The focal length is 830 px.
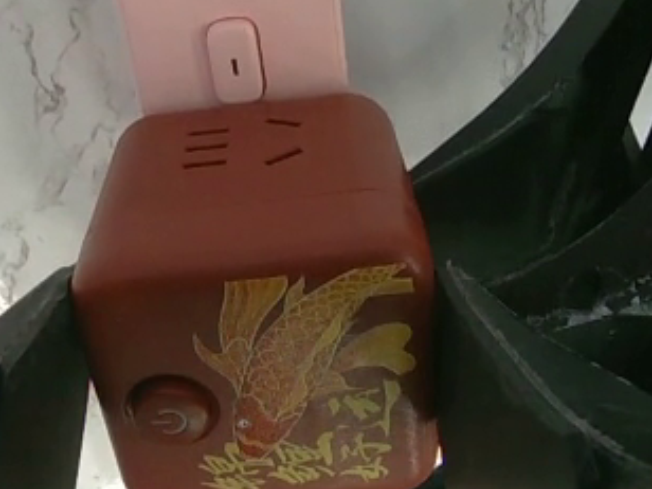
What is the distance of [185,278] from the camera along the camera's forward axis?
0.122m

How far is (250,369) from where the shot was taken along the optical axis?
0.427ft

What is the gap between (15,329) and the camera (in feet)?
0.357

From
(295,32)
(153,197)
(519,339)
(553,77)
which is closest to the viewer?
(519,339)

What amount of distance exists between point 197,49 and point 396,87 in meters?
0.115

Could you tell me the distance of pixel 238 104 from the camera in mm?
165

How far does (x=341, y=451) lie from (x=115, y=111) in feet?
0.437

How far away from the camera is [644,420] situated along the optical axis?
0.275 feet

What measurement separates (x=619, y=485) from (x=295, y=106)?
0.362ft

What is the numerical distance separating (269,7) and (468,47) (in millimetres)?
127

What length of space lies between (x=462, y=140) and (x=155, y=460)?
4.55 inches

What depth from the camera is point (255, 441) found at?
0.451ft

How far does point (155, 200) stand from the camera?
0.447ft

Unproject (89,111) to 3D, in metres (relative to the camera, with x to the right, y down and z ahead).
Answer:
(-0.067, -0.038, 0.230)

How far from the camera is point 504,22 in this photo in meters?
0.271

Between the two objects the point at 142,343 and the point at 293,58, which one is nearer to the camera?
the point at 142,343

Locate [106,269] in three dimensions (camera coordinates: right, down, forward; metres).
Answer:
(-0.033, 0.004, 0.123)

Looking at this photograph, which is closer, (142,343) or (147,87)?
(142,343)

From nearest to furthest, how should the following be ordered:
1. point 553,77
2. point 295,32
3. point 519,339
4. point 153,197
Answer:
1. point 519,339
2. point 153,197
3. point 295,32
4. point 553,77

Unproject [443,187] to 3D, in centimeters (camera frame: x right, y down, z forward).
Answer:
(2.9, -1.5, 21.2)

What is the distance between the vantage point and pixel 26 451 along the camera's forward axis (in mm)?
97

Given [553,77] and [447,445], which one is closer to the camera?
[447,445]

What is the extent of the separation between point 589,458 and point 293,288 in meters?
0.060
